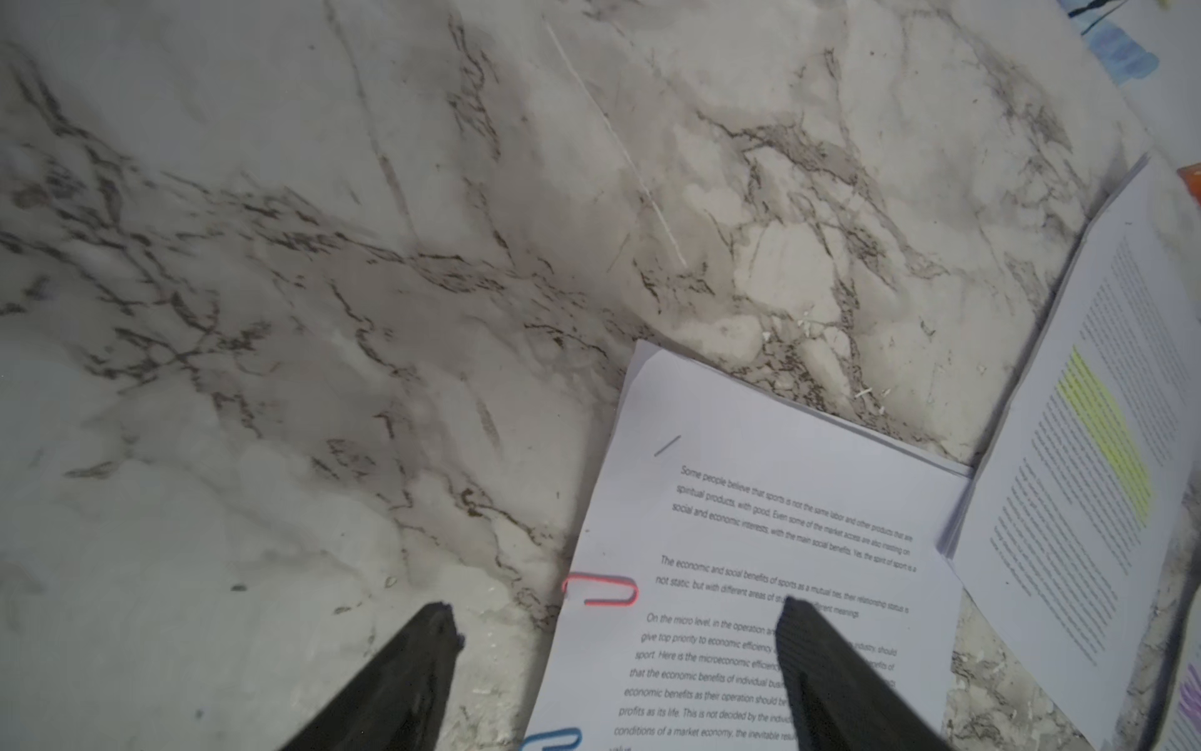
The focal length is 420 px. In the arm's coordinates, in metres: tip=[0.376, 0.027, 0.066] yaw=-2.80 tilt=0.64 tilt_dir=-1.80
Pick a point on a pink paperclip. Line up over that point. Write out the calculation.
Pink paperclip: pixel (590, 577)
Where the gripper would land: (550, 551)
Error right in the picture ≈ 0.013 m
Error up in the picture ≈ -0.009 m
Picture right, in the arm's axes = (cos(yaw), sin(yaw)) = (cos(-2.80), sin(-2.80)) = (-0.942, -0.335)
Picture up, in the arm's axes = (-sin(yaw), cos(yaw)) = (0.335, -0.942)
Move = error right * picture right + error up * picture up = 0.013 * (-0.942, -0.335) + (-0.009) * (0.335, -0.942) = (-0.015, 0.004) m
New position = tip + move = (0.376, 0.027) + (-0.015, 0.004) = (0.361, 0.031) m
Distance to move = sqrt((-0.015)^2 + 0.004^2) = 0.016 m
Lined up already (within 0.02 m)? 0.016 < 0.02, so yes
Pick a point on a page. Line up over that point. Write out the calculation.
Page: pixel (748, 507)
Where the gripper would land: (550, 551)
Error right in the picture ≈ 0.081 m
Error up in the picture ≈ 0.007 m
Picture right, in the arm's axes = (cos(yaw), sin(yaw)) = (cos(-2.80), sin(-2.80)) = (-0.942, -0.335)
Picture up, in the arm's axes = (-sin(yaw), cos(yaw)) = (0.335, -0.942)
Move = error right * picture right + error up * picture up = 0.081 * (-0.942, -0.335) + 0.007 * (0.335, -0.942) = (-0.074, -0.034) m
New position = tip + move = (0.376, 0.027) + (-0.074, -0.034) = (0.302, -0.007) m
Distance to move = sqrt((-0.074)^2 + (-0.034)^2) = 0.081 m
Lined up already (within 0.02 m)? 0.081 >= 0.02, so no
